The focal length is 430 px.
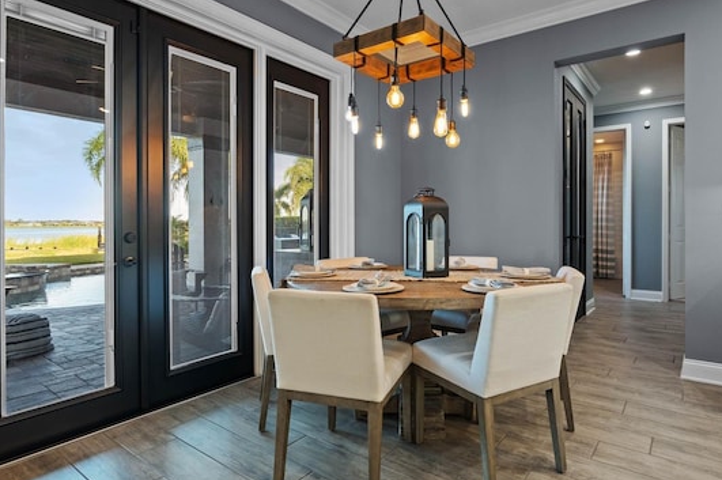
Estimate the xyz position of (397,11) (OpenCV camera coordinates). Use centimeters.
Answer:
(31, -192, 353)

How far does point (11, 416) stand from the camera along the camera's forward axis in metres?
2.09

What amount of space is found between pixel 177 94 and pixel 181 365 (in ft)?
5.40

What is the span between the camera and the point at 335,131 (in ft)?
12.2

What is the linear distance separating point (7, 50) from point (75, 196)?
2.32 feet

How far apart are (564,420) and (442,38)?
2.06 m

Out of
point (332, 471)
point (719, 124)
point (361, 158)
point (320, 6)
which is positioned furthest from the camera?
point (361, 158)

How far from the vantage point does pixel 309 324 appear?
5.52 ft

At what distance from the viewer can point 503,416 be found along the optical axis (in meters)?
2.41

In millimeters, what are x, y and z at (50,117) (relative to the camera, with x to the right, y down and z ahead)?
(-1513, -602, 2165)

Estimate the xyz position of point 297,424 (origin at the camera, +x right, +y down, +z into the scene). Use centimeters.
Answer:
(-34, 99, 239)

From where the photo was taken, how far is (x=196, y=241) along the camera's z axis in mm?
2813

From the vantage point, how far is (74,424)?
7.48 ft

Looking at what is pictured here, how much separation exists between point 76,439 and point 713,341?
12.8ft

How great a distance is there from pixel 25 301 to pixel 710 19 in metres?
4.46

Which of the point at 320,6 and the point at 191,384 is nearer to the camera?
the point at 191,384

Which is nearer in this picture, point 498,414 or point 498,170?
point 498,414

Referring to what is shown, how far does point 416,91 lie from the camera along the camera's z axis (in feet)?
14.4

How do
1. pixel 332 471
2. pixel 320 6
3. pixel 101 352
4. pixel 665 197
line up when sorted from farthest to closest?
1. pixel 665 197
2. pixel 320 6
3. pixel 101 352
4. pixel 332 471

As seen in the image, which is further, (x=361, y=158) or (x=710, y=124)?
(x=361, y=158)

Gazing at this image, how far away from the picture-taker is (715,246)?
2879 millimetres

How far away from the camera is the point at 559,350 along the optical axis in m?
1.83

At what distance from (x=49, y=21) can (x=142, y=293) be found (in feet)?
4.72
